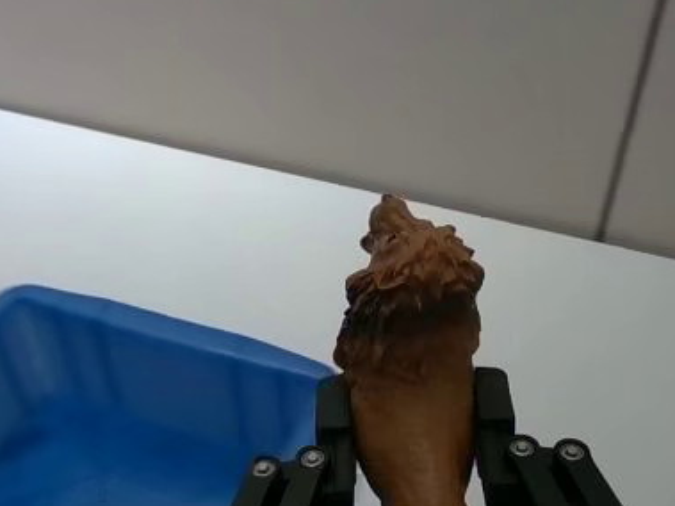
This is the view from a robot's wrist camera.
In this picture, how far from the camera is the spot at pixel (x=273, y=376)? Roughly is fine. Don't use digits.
Thirty-two centimetres
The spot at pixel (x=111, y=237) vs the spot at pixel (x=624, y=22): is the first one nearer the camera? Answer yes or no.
No
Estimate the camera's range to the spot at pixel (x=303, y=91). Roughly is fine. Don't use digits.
Fifty-four centimetres
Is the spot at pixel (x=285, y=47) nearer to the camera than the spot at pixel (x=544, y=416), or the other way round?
The spot at pixel (x=544, y=416)
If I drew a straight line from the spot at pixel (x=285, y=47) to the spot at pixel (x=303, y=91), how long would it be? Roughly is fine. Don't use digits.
Four centimetres
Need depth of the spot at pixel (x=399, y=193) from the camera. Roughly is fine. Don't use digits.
Fifty-six centimetres
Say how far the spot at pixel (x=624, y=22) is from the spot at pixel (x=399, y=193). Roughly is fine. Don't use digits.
Twenty-two centimetres
